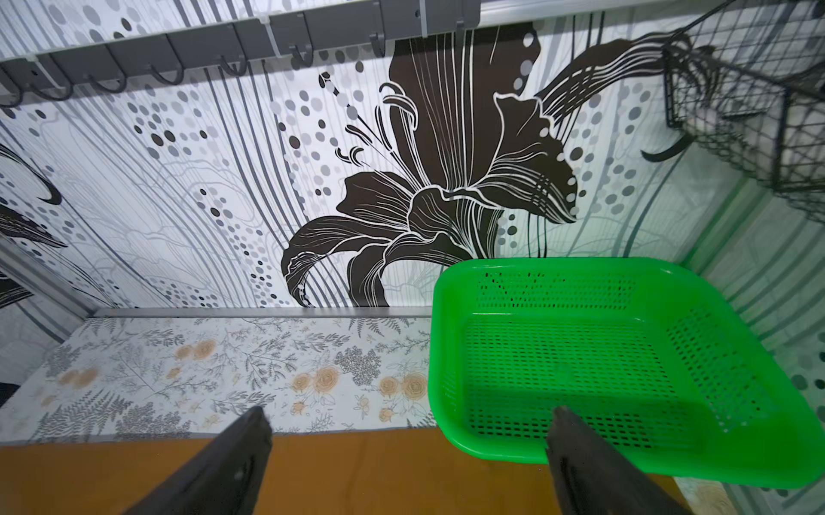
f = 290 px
> What vertical jog, in the end effector's frame, puts the fingertips in line with the cloth seen at <379, 473> in cm? Leave out the unit. Count up as positive.
-31.5
> How far away is the green basket seen at <440, 347> from the hand's fingertips in cm? Leave out the unit.
29.4
> How far away along the pointing direction is the cloth seen at <379, 473> from the gripper fingertips in cm? Leave out the unit.
15.7
> Is the cloth seen at <379, 473> found on the right side of the jaws from the camera's view? True or false?
false
